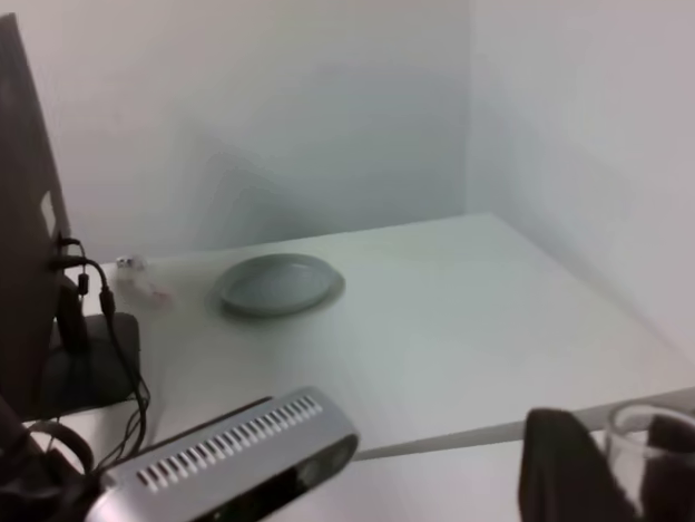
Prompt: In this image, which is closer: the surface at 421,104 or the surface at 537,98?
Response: The surface at 537,98.

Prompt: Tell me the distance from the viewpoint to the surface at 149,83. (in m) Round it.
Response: About 1.21 m.

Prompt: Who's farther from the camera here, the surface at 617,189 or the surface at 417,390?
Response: The surface at 617,189.

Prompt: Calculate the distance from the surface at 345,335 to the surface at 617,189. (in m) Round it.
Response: About 0.38 m.

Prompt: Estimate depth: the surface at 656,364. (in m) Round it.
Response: About 0.75 m.

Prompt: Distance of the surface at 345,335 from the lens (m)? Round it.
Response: About 0.83 m.

